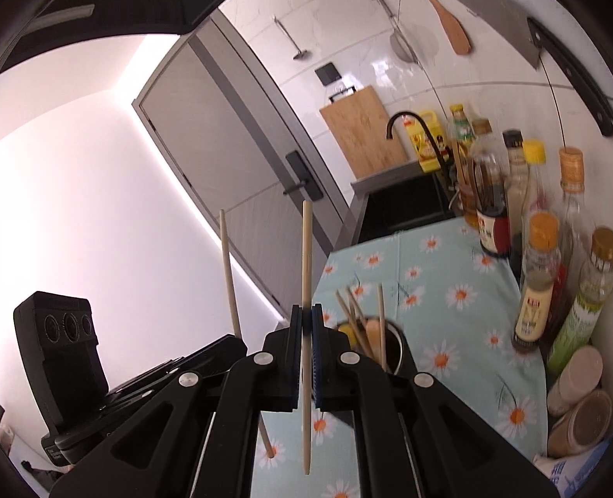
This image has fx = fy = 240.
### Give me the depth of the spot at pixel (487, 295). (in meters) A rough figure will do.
0.32 metres or so.

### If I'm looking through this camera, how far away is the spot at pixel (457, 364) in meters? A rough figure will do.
Around 0.26 metres.

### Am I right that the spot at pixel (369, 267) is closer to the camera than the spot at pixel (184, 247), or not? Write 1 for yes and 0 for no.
1

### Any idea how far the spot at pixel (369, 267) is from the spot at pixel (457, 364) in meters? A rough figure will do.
Best guess: 0.34 metres.

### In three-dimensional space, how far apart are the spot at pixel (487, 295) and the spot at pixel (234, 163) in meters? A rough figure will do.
It's about 1.30 metres.

